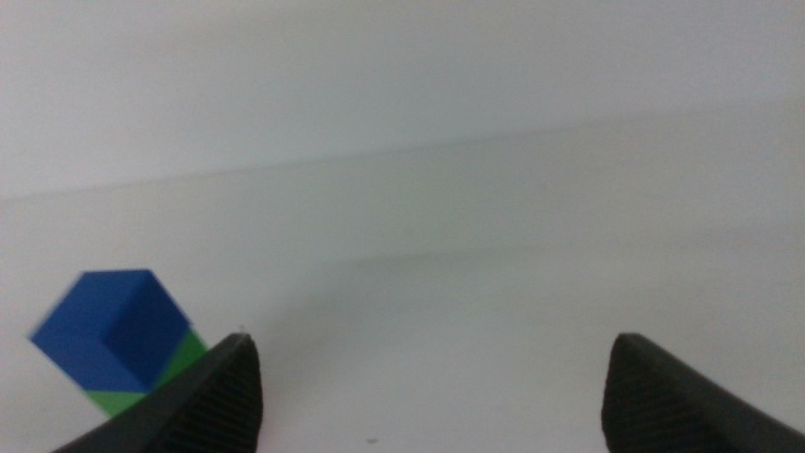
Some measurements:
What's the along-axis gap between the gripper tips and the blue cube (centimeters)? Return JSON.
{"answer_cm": 15.2}
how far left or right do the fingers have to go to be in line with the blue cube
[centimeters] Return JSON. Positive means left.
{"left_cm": 15.5}
